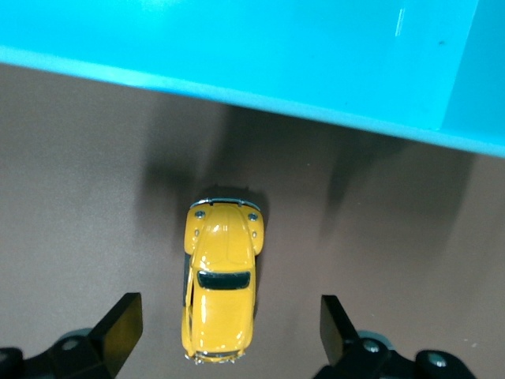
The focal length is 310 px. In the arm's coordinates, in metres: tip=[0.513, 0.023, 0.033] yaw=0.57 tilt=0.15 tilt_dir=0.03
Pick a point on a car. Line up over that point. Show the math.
Car: pixel (222, 276)
Where the gripper would land: (232, 286)
Gap right in the picture ≈ -0.006 m
Gap up in the picture ≈ 0.005 m
Picture right, in the arm's axes = (cos(yaw), sin(yaw)) = (cos(0.57), sin(0.57)) = (0.842, 0.540)
Picture up, in the arm's axes = (-sin(yaw), cos(yaw)) = (-0.540, 0.842)
Move = gap right × picture right + gap up × picture up = -0.006 × (0.842, 0.540) + 0.005 × (-0.540, 0.842) = (-0.008, 0.001) m
New position = tip + move = (0.513, 0.023) + (-0.008, 0.001) = (0.505, 0.024) m
Distance to move = √((-0.008)² + 0.001²) = 0.008 m
Already lined up (within 0.02 m)? 0.008 < 0.02, so yes
